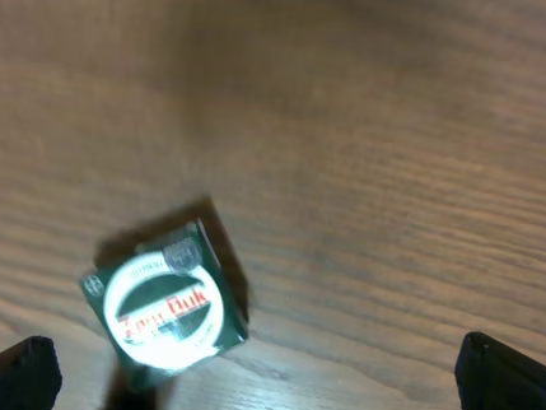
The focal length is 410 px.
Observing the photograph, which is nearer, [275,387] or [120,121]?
[120,121]

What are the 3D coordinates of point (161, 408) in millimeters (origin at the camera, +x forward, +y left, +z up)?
(227, 63, -114)

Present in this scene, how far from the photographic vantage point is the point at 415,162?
22.1 centimetres

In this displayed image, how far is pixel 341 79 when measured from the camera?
8.40 inches

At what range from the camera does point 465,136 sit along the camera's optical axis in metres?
0.22

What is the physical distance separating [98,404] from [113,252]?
88 mm

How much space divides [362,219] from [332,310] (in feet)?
0.17

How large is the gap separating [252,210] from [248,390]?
0.333ft

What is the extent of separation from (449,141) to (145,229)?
0.544 feet

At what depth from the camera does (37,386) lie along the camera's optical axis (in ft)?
0.28

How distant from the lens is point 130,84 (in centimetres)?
20.6

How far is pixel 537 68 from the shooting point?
0.22m

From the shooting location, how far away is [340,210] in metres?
0.22

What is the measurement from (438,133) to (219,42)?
0.12 m

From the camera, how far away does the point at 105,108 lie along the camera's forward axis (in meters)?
0.21

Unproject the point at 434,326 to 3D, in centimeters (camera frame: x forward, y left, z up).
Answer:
(23.2, -8.9, -6.7)

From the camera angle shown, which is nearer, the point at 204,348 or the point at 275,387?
the point at 204,348

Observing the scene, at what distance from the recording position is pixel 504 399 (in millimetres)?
80

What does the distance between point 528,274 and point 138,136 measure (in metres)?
0.22

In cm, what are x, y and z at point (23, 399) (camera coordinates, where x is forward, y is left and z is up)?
(7.9, 5.0, -3.9)
